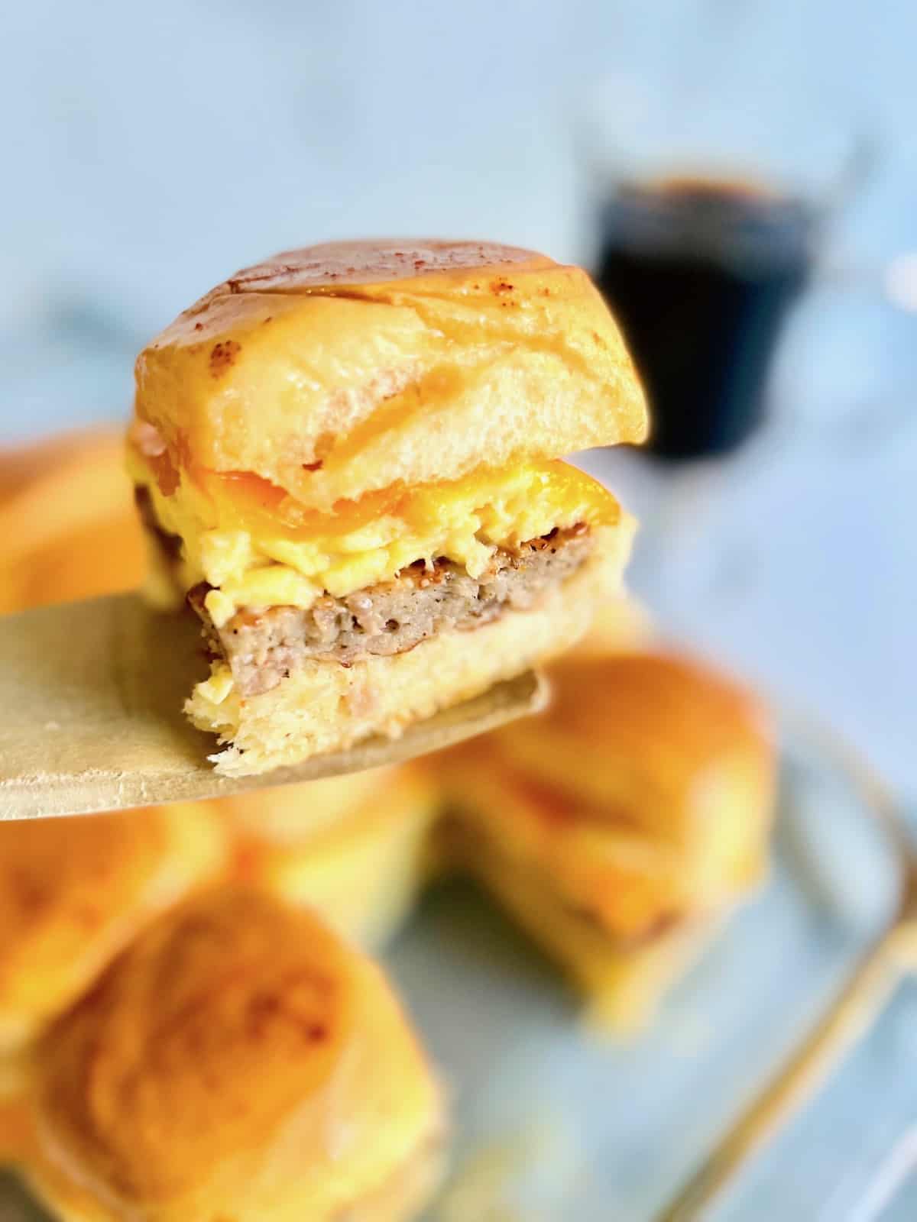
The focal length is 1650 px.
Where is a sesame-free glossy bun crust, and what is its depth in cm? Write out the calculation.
Location: (389, 368)
Opposite edges: (140, 386), (623, 350)
Size in pixels = sqrt((623 - 140)**2 + (386 - 350)**2) = 484 px
True size ~ 5.9 cm
Distance = focal length * true size / size in pixels = 1650 * 5.9 / 484 = 20.1 cm
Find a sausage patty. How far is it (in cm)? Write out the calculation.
Location: (387, 610)
Opposite edges: (214, 654), (584, 559)
Size in pixels = sqrt((584 - 214)**2 + (654 - 559)**2) = 382 px
True size ~ 5.0 cm
Distance = focal length * true size / size in pixels = 1650 * 5.0 / 382 = 21.6 cm
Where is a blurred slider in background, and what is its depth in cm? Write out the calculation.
Location: (619, 822)
Opposite edges: (590, 1016), (663, 657)
Size in pixels = sqrt((663 - 590)**2 + (1016 - 657)**2) = 366 px
True size ~ 7.8 cm
Distance = focal length * true size / size in pixels = 1650 * 7.8 / 366 = 35.2 cm
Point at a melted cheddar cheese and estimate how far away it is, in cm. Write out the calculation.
Location: (358, 533)
Opposite edges: (163, 529), (617, 507)
Size in pixels = sqrt((617 - 163)**2 + (529 - 507)**2) = 455 px
True size ~ 5.8 cm
Distance = focal length * true size / size in pixels = 1650 * 5.8 / 455 = 21.0 cm
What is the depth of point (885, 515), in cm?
51.7
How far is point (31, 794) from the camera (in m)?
0.202
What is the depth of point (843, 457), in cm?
54.2
